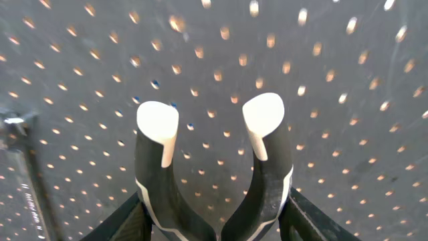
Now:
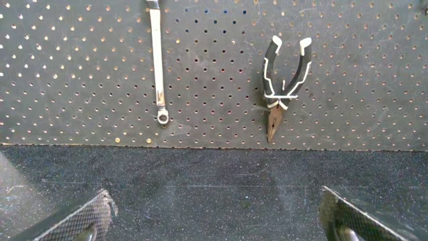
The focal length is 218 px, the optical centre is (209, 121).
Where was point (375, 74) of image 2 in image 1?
out of view
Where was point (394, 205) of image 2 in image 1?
out of view
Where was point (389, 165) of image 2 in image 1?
out of view
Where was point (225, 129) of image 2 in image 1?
out of view
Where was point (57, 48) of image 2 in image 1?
out of view
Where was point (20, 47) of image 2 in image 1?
out of view
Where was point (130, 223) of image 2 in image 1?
out of view
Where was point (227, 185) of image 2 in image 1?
out of view
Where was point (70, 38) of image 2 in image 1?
out of view
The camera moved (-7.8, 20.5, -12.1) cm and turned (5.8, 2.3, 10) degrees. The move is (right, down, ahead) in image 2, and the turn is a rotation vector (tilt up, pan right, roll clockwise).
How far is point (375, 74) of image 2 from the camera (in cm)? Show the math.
Match in image 1: out of view, so can't triangulate
Depth by eye ~ 33.0 cm
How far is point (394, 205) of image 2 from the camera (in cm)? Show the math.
Match in image 1: out of view, so can't triangulate
Depth by eye ~ 28.6 cm
